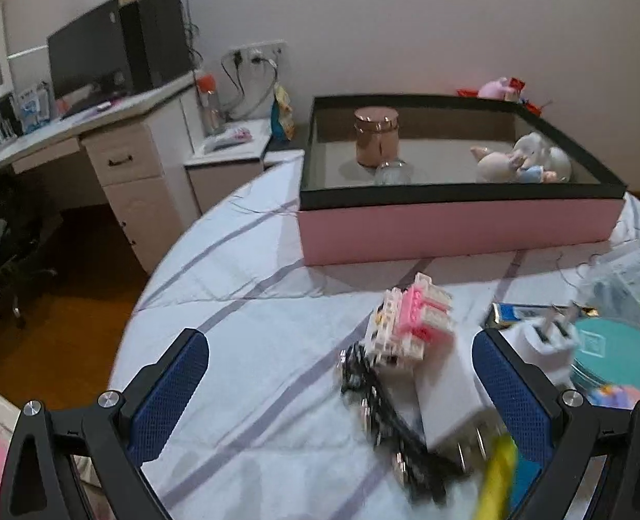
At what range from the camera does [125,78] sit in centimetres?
84.3

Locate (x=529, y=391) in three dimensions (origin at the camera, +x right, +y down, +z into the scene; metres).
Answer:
(0.054, 0.036, 0.065)

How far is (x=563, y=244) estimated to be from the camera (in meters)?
0.203

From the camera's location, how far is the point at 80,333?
3.406 feet

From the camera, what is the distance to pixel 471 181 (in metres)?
0.281

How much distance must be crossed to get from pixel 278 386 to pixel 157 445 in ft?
0.288

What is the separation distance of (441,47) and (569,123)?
2.666 feet

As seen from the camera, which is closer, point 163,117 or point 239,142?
point 163,117

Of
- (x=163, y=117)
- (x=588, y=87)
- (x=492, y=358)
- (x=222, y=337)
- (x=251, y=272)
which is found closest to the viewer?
(x=492, y=358)

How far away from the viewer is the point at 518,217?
18.9 cm

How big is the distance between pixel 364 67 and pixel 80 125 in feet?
3.583

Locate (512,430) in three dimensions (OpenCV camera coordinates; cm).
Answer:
(5.4, 5.0, 6.9)

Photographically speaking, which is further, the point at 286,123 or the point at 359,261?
the point at 286,123

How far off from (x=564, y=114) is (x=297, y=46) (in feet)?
4.319

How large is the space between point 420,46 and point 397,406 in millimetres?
1328

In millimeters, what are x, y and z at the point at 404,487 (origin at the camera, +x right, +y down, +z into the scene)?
(34, 99, 108)

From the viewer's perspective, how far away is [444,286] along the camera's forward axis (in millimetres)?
192

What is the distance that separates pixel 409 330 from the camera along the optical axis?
12.8 cm

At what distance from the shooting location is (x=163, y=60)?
0.875 m

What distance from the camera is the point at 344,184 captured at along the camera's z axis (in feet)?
0.953

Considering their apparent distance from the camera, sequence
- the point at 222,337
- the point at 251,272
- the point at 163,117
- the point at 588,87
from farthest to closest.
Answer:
the point at 588,87 > the point at 163,117 > the point at 251,272 > the point at 222,337

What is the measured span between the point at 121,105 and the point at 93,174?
1055 millimetres

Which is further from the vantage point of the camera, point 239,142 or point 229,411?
point 239,142
